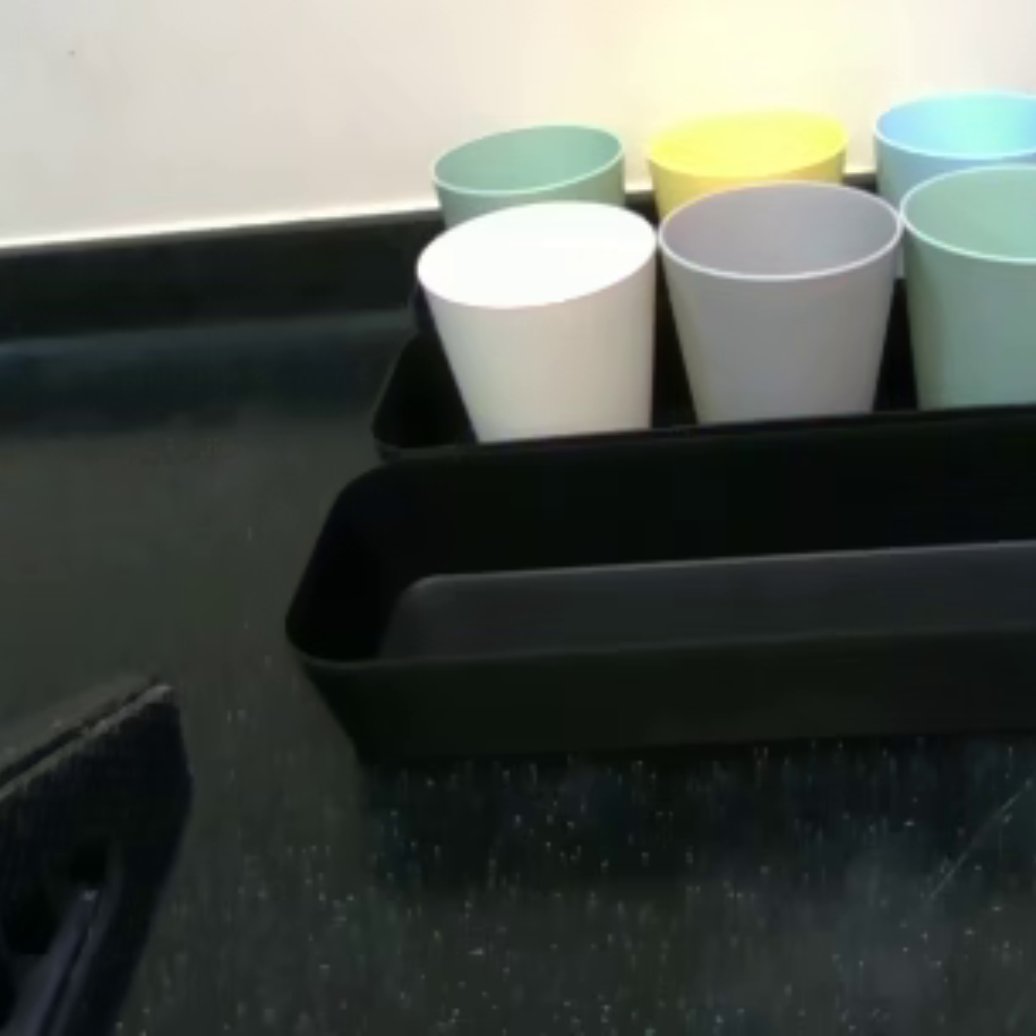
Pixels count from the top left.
(1) Pushing a blind up over this picture from the bottom, which disappears first: the white cup at x=562, y=368 or the yellow cup at x=759, y=147? Answer in JSON.
Solution: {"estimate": "the white cup"}
(2) Someone sees this photo directly on a screen. Which half, right or left, should they look at to find the yellow cup at x=759, y=147? Answer in JSON.
Solution: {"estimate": "right"}
(3) If someone meant to list the yellow cup at x=759, y=147 and the white cup at x=562, y=368 from left to right but mistakenly went right to left, which would they name first, the white cup at x=562, y=368 or the yellow cup at x=759, y=147? Answer in JSON.
Solution: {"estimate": "the yellow cup"}
(4) If the photo is trimmed a little at a time from the top, which of the white cup at x=562, y=368 or the yellow cup at x=759, y=147 gets cut off first? Answer in JSON.
Solution: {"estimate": "the yellow cup"}
(5) If a person described the mint-green cup at x=1030, y=236 as being to the left of the white cup at x=562, y=368 here, did they get it right? Answer in JSON.
Solution: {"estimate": "no"}
